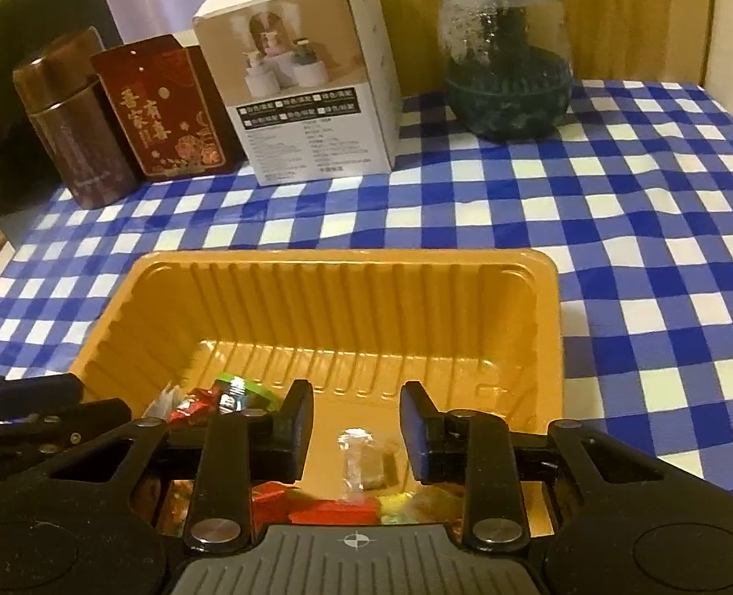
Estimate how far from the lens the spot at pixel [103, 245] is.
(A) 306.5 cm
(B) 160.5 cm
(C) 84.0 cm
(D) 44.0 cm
D
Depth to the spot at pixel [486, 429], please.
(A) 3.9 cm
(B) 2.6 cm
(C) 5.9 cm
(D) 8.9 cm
D
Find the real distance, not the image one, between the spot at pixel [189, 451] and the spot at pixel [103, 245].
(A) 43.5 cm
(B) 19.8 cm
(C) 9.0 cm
A
